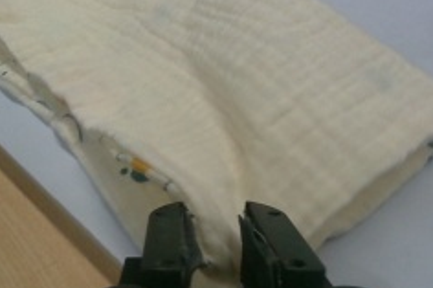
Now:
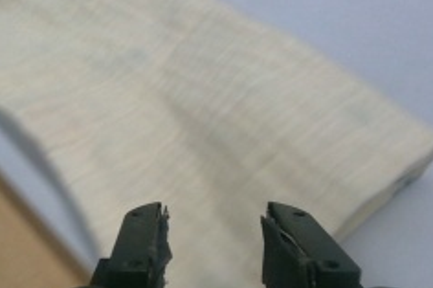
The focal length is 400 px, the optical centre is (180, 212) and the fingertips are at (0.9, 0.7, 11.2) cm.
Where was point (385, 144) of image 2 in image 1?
[406, 112]
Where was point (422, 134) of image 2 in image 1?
out of view
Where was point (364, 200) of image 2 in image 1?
[378, 173]
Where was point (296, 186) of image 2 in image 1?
[310, 149]
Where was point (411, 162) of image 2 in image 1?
[432, 132]
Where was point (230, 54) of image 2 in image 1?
[249, 8]
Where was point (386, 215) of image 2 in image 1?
[417, 185]
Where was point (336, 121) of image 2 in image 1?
[356, 84]
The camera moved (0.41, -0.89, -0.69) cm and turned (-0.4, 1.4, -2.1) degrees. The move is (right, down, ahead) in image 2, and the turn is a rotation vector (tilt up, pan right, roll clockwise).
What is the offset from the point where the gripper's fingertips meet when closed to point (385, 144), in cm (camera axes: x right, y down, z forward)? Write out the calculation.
In image 1: (406, 112)
Lens distortion: small
Without the rotation = (406, 112) rotated by (0.4, -1.4, 2.1) degrees = (397, 118)
Disparity in y = 118 - 144 = -26 px
Pixels from centre = 118 - 212 = -94 px
Depth = (focal length * move down - pixels from centre * move ahead) / disparity = (400 * (-0.89) - (-94) * (-0.69)) / (-26) = (-356 - 64.86) / (-26) = -420.86 / (-26) = 16.2 cm
Right of the camera = (x - centre x) * depth / focal length = (385 - 180) * 16.2 / 400 = 8.3 cm
Down from the camera = (y - centre y) * depth / focal length = (144 - 212) * 16.2 / 400 = -2.8 cm
Offset = (right, down, depth) - fingertips = (8.3, -2.8, 16.2) - (0.9, 0.7, 11.2) = (7.4, -3.5, 5.0) cm
Between the fingers? no
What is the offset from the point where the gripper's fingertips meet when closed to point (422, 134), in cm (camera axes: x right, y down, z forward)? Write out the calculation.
In image 1: out of view, so can't triangulate
Depth: about 16.9 cm
Right of the camera = (x - centre x) * depth / focal length = (422 - 180) * 16.9 / 400 = 10.2 cm
Down from the camera = (y - centre y) * depth / focal length = (134 - 212) * 16.9 / 400 = -3.3 cm
Offset = (right, down, depth) - fingertips = (10.2, -3.3, 16.9) - (0.9, 0.7, 11.2) = (9.3, -4.0, 5.7) cm
Between the fingers? no
